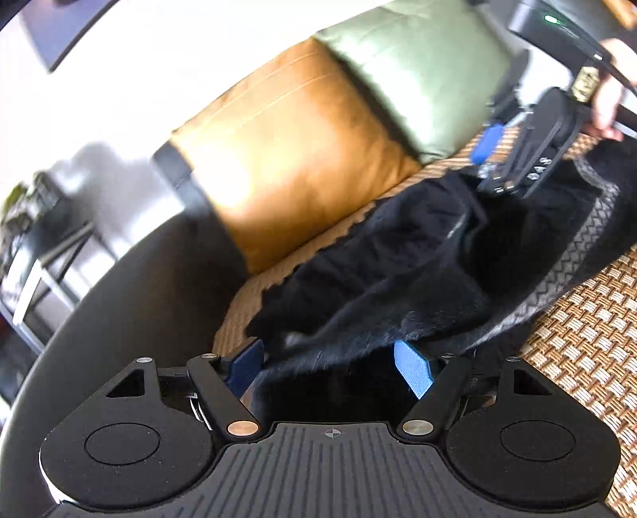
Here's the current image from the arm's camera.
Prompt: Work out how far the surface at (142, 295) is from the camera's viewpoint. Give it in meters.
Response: about 0.470 m

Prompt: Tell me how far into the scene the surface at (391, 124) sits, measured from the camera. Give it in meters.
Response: about 0.576 m

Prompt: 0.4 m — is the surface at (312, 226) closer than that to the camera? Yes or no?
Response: no

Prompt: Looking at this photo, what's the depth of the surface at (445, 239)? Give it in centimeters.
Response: about 29.8 cm

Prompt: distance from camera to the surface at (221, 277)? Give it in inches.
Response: about 27.3 in

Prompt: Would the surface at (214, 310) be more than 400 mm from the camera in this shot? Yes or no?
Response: yes

